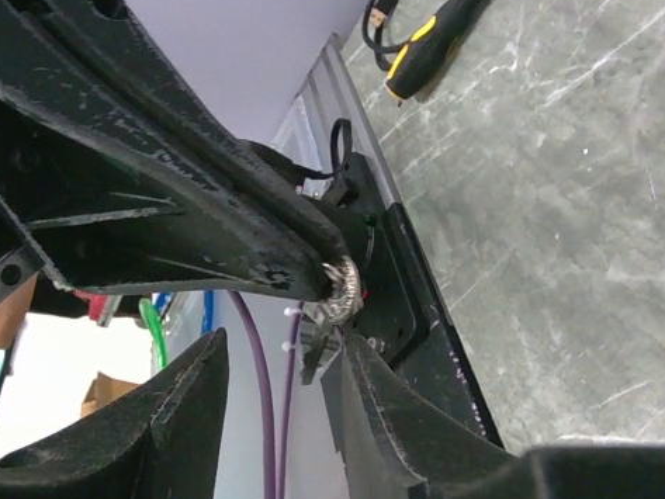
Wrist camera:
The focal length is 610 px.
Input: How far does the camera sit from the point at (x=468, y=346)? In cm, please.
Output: 34.2
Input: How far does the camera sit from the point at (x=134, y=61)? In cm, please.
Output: 13.5
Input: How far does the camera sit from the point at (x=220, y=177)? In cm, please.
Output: 13.0
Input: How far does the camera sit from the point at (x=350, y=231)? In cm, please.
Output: 43.5
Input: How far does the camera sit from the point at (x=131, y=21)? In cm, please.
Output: 13.9
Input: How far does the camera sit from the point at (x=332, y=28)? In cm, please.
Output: 64.4
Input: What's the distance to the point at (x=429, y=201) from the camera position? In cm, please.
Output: 41.6
